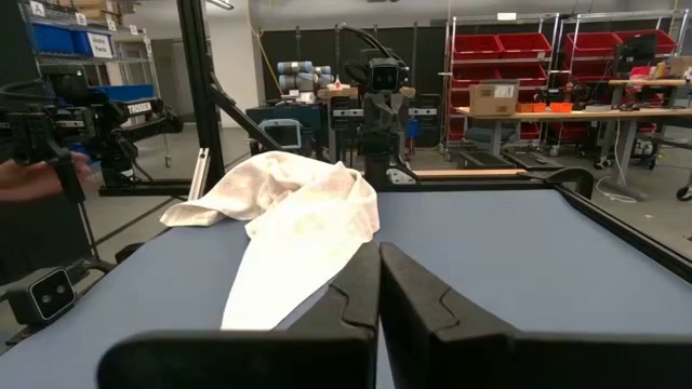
The spot at (546,282) — depth?
41.8 centimetres
For this image, determine the depth of the spot at (296,245).
49.0 centimetres
Along the viewing direction, how far away is the spot at (119,299)?
41.0 centimetres
How far is the spot at (310,40) from me, looking through this camera?
395.7 centimetres
Let me check the distance from the spot at (310,40) to the spot at (296,245).
393.4 centimetres
